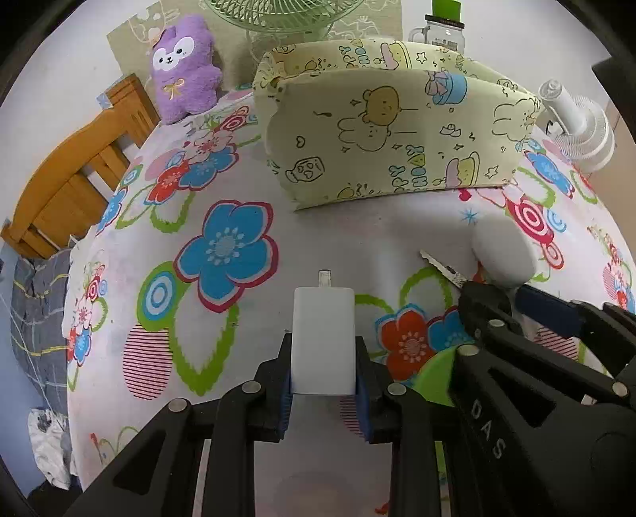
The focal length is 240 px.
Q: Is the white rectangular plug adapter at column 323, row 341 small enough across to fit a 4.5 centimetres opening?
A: yes
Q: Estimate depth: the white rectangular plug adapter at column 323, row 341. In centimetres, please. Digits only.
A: 9
